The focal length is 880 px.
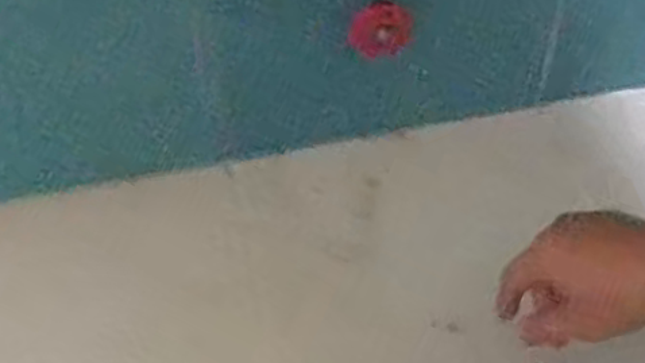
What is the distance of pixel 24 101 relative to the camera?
741 mm

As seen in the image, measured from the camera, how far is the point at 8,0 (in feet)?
2.220

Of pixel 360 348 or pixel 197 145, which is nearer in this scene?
pixel 360 348

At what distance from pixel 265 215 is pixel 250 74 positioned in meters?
0.122

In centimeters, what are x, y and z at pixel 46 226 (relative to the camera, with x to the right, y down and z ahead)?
(-22.8, 3.6, 76.5)

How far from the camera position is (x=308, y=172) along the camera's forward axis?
2.662 ft

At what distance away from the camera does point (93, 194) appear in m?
0.785

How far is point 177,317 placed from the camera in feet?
2.342

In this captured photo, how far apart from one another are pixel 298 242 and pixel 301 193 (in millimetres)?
53

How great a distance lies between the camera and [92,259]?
0.739 meters

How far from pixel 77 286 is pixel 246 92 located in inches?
8.28

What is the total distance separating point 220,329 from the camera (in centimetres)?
71.0

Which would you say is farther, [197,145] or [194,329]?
[197,145]

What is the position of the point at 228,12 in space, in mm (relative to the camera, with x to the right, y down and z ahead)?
(-74, -134, 708)

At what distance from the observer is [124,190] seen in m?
0.786

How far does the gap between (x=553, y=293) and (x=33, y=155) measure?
456 millimetres

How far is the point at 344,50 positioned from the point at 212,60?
112mm

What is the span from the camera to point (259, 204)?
30.87 inches

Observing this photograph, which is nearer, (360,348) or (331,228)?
(360,348)

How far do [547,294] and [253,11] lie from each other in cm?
32.3

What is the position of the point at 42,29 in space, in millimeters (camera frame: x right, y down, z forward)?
(-214, -118, 700)
